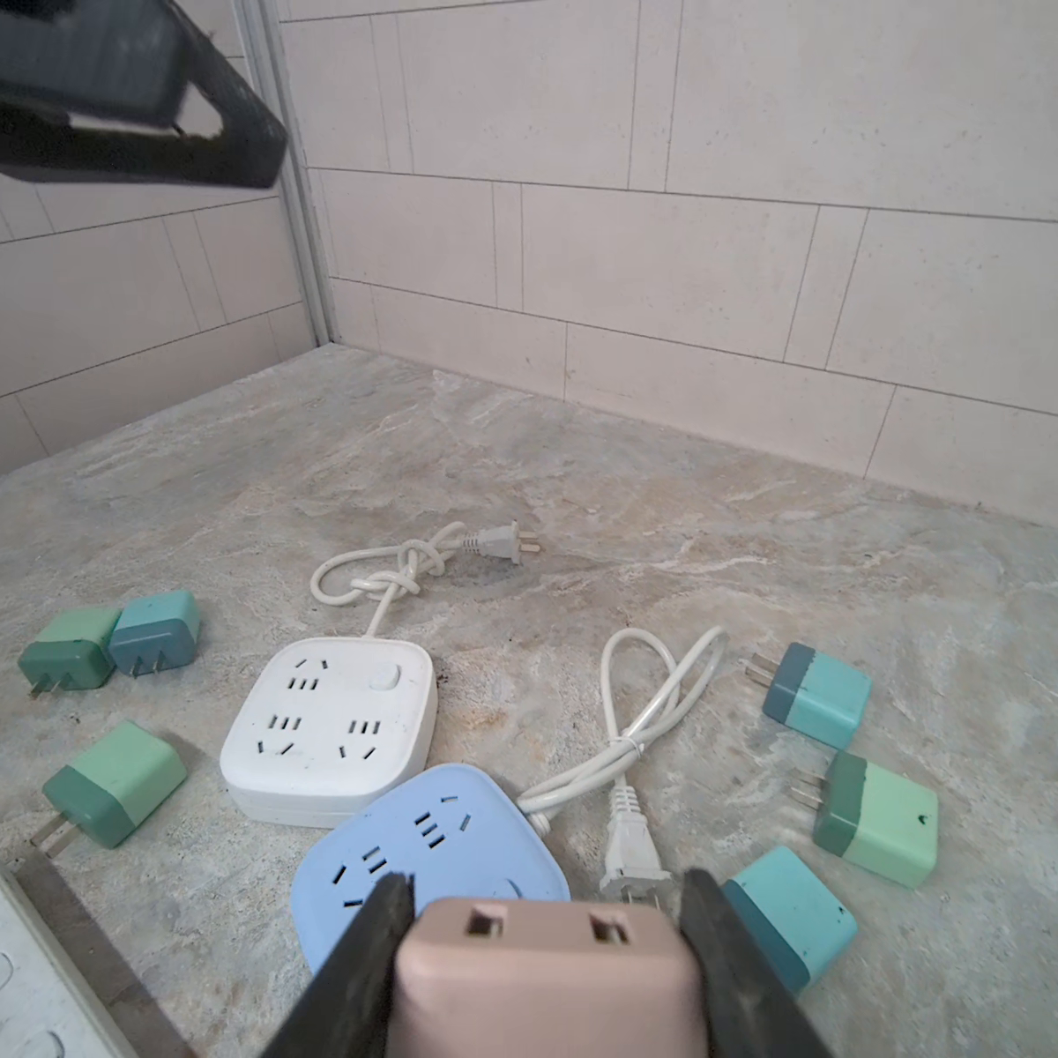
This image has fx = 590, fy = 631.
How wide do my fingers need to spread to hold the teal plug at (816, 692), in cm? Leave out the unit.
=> 4.3
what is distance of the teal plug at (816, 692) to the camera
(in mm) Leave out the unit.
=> 320
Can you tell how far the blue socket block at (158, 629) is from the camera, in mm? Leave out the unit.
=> 366
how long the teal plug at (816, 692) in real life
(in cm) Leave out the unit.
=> 7.0
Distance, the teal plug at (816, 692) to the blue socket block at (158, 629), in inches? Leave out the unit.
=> 15.2
